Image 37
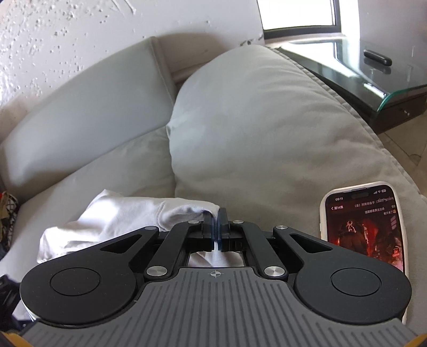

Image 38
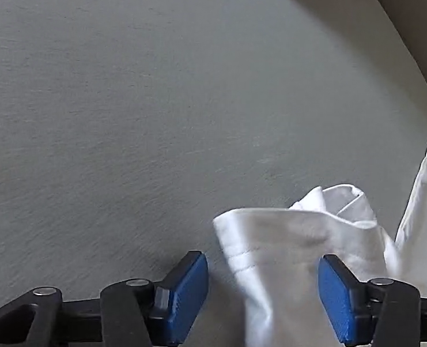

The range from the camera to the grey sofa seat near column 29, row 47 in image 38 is 0.156 m.
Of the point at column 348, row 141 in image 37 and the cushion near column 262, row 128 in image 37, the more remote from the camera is the cushion near column 262, row 128 in image 37.
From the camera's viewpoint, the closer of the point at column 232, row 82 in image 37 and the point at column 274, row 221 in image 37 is the point at column 274, row 221 in image 37.
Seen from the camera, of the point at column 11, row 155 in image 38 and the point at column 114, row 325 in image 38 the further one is the point at column 11, row 155 in image 38.
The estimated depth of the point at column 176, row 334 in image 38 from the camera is 0.107 m.
